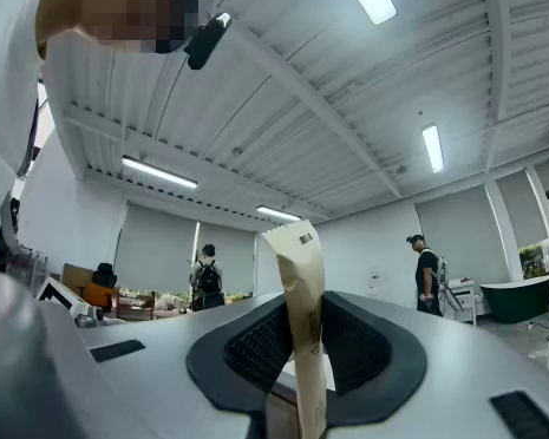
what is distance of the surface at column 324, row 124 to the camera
75.8 in
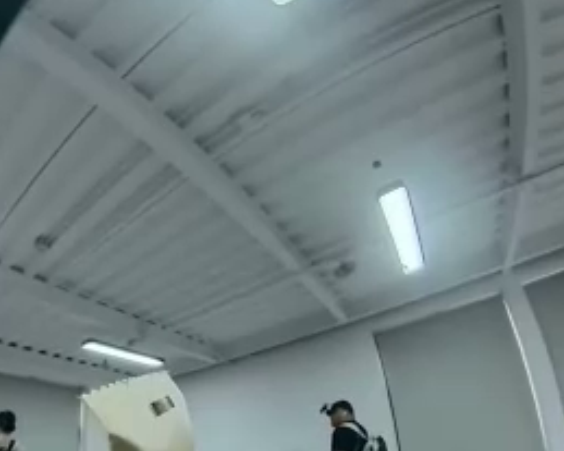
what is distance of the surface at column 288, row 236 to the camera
113.7 in
